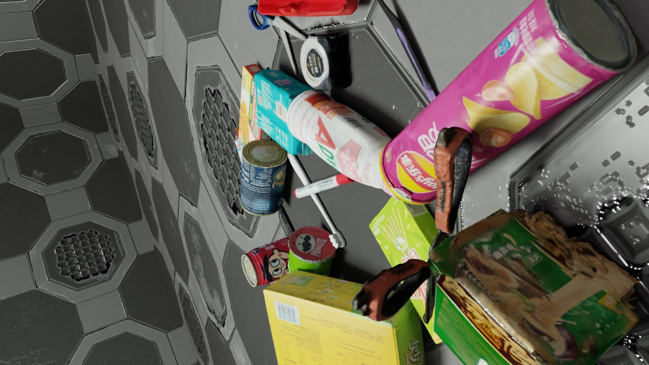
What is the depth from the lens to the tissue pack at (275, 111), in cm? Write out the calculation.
Opposite edges: (282, 71), (282, 147)
Physical size across the view ≈ 11.0 cm
Apparent size = 147 − 71 = 76 px
Focal length ≈ 470 px
Distance = focal length × physical size ÷ apparent size = 470 × 11.0 ÷ 76 = 68.0 cm
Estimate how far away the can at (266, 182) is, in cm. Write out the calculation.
Opposite edges: (265, 140), (260, 215)
Physical size across the view ≈ 12.7 cm
Apparent size = √((265 − 260)² + (215 − 140)²) = 75 px
Distance = focal length × physical size ÷ apparent size = 470 × 12.7 ÷ 75 = 79.6 cm
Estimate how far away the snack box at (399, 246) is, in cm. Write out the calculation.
Opposite edges: (372, 220), (441, 341)
Physical size across the view ≈ 15.3 cm
Apparent size = √((441 − 372)² + (341 − 220)²) = 139 px
Distance = focal length × physical size ÷ apparent size = 470 × 15.3 ÷ 139 = 51.7 cm
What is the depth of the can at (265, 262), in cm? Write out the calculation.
Opposite edges: (241, 267), (289, 249)
Physical size across the view ≈ 9.1 cm
Apparent size = √((289 − 241)² + (267 − 249)²) = 51 px
Distance = focal length × physical size ÷ apparent size = 470 × 9.1 ÷ 51 = 83.9 cm
